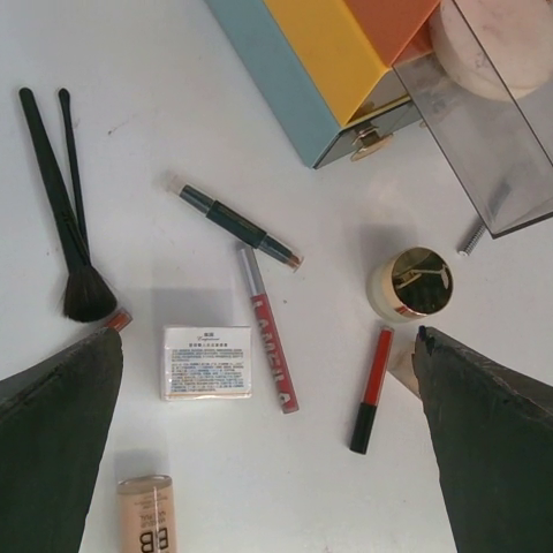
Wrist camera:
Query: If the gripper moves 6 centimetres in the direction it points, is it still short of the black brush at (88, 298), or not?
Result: Yes
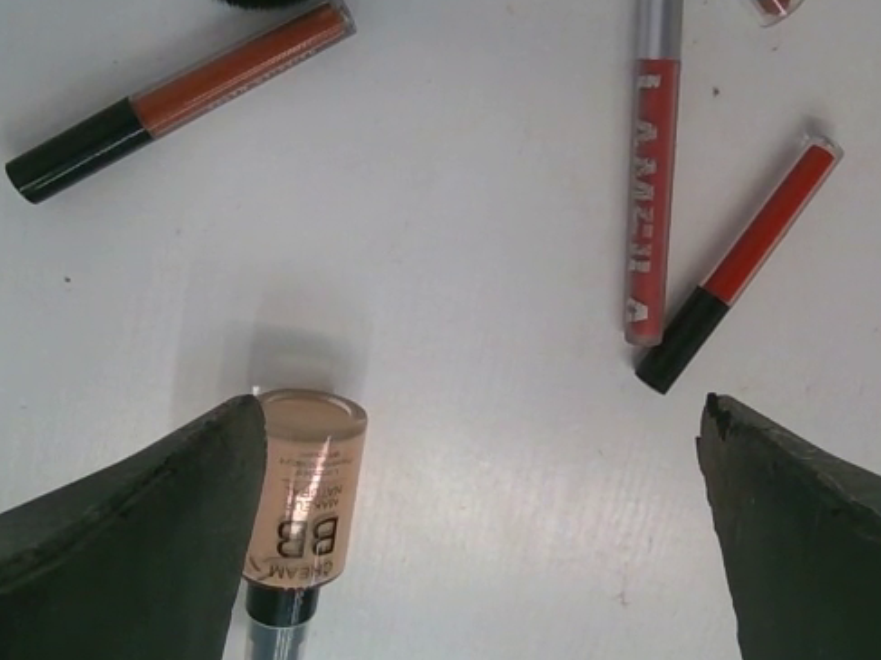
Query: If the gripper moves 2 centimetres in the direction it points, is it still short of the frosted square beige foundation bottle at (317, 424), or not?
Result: Yes
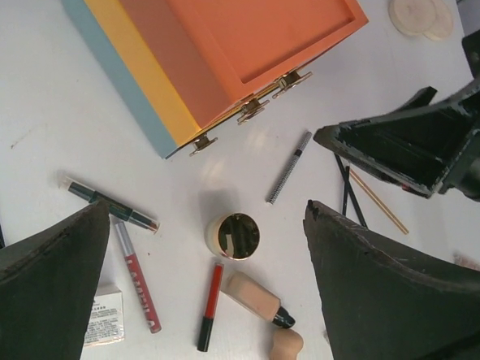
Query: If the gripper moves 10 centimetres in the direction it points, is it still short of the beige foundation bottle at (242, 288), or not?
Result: No
